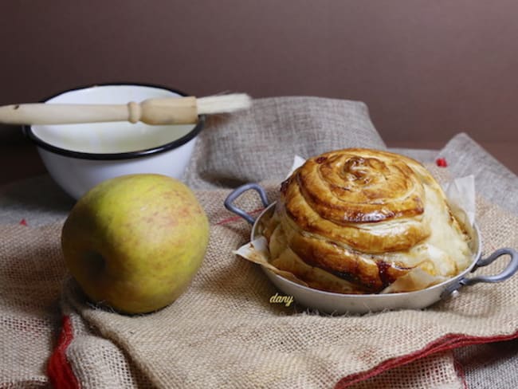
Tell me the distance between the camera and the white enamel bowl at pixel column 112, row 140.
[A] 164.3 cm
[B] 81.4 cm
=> [B]
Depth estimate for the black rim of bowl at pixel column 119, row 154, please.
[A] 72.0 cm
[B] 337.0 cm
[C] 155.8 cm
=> [A]
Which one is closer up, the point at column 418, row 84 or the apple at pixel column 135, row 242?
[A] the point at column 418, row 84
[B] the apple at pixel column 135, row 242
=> [B]
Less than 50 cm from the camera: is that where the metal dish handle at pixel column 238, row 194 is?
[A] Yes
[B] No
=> [B]
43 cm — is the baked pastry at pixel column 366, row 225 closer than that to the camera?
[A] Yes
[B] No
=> [B]
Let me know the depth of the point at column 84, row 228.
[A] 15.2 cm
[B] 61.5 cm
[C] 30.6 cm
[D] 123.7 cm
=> [B]
